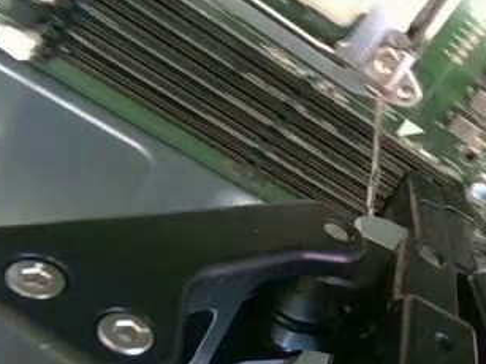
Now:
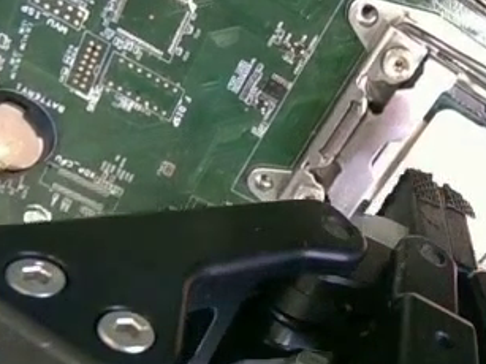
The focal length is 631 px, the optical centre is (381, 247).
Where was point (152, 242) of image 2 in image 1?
on the gripper
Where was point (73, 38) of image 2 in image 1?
out of view
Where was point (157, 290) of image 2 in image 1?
on the gripper
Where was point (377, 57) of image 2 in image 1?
out of view
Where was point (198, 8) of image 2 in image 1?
out of view
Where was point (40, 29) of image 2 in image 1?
out of view
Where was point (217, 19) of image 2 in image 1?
out of view
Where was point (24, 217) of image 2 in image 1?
out of view
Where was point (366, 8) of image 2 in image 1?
out of view
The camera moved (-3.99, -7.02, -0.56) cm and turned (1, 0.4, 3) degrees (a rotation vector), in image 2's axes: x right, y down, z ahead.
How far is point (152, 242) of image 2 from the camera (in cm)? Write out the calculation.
Match in image 1: it moves with the camera, so can't triangulate
Depth by eye ≈ 8.5 cm
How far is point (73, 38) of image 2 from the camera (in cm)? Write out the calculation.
Match in image 1: out of view, so can't triangulate
Depth by eye ≈ 16.0 cm
